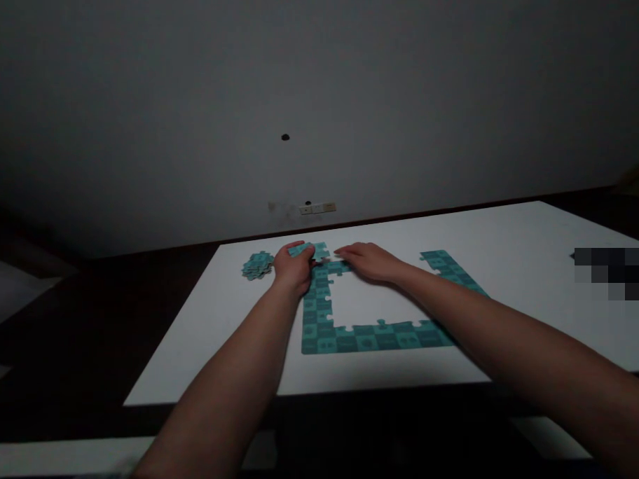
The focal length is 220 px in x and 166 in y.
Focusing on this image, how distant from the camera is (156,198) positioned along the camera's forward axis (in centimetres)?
155.6

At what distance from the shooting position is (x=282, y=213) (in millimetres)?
1565

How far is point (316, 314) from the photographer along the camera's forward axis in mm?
383

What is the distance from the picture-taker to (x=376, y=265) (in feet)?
1.208

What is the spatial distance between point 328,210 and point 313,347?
51.01 inches

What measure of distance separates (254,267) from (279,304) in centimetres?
16.5

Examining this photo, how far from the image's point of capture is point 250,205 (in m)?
1.541

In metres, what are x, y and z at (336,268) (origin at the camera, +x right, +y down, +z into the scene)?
(0.037, 0.083, 0.473)

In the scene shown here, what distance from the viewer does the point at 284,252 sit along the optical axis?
458 mm

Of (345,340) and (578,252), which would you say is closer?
(345,340)

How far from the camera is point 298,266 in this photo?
40.5cm

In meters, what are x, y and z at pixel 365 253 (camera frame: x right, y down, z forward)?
(0.082, 0.034, 0.391)

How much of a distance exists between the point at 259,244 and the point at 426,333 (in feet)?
1.642

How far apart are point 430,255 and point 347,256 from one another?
0.593 ft

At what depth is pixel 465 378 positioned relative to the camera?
281mm

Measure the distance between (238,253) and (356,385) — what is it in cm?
48.0

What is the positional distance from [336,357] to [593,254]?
0.498 metres

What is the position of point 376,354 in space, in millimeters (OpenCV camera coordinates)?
(81, 217, 315)

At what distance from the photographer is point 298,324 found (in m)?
0.373

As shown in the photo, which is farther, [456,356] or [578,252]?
[578,252]
